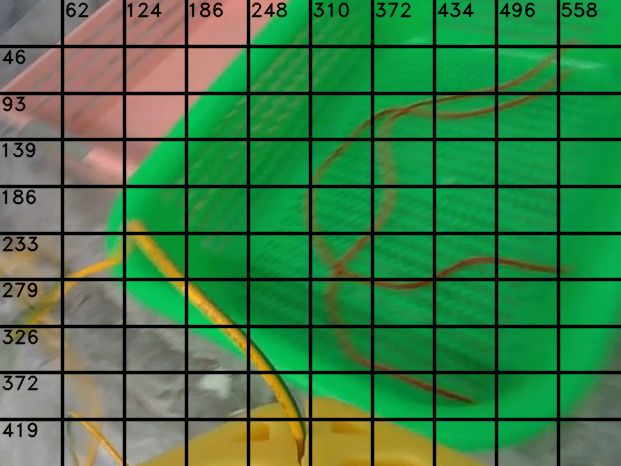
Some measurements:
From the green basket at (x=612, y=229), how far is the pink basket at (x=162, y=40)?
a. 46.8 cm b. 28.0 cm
a
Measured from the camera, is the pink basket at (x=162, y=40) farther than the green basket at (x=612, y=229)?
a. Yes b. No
a
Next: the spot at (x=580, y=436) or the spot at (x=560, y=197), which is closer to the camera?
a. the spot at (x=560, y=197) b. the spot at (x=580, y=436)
b
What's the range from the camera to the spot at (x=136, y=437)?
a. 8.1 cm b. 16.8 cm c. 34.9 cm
c
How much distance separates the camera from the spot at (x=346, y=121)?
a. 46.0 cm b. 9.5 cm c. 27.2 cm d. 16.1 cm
a
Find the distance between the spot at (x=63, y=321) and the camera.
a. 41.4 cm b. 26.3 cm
a
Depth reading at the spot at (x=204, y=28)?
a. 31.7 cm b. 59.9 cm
b
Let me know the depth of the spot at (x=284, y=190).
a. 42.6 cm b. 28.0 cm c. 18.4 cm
a
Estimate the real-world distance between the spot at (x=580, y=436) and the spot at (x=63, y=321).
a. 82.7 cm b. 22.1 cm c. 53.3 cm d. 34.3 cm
d
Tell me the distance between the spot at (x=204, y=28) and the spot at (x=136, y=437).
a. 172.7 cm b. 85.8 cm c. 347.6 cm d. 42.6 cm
d
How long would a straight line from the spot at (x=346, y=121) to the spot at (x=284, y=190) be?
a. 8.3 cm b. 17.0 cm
a
